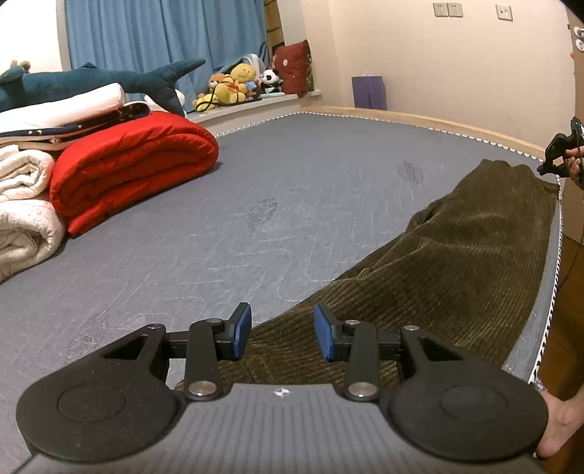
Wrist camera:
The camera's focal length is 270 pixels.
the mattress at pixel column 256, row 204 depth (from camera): 617 mm
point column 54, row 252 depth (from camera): 625 mm
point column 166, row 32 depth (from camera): 1393 mm
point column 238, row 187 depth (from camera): 731 mm
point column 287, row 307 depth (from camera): 348 mm
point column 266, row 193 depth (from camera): 654 mm
